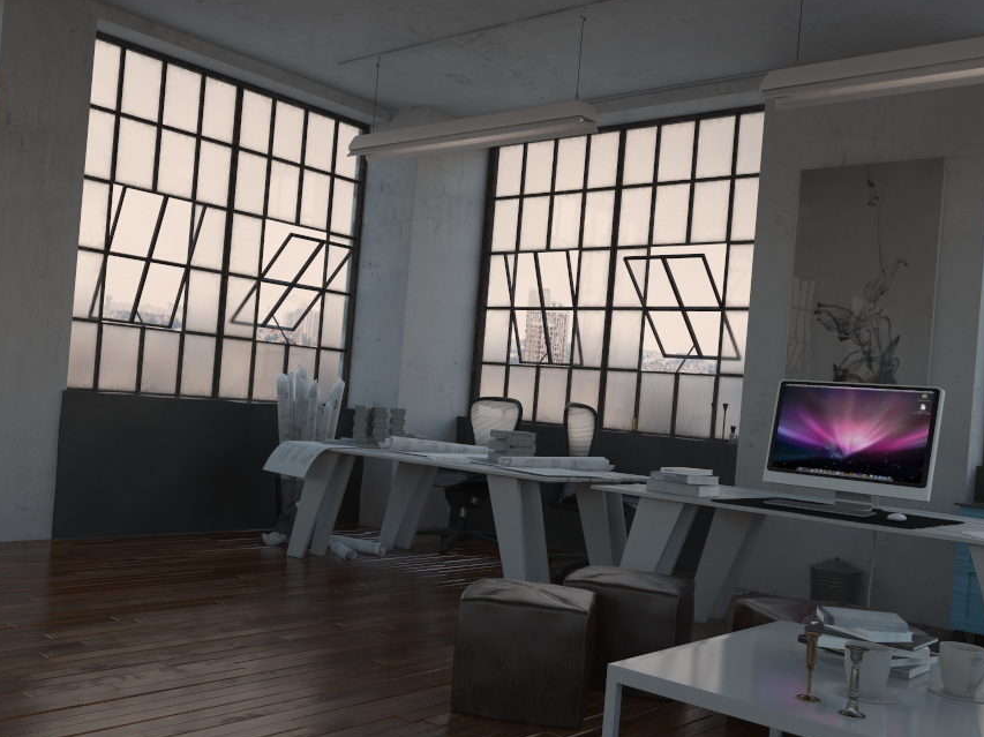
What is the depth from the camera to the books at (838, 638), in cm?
267.1
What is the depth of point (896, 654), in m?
2.67
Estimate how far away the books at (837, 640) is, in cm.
267.9
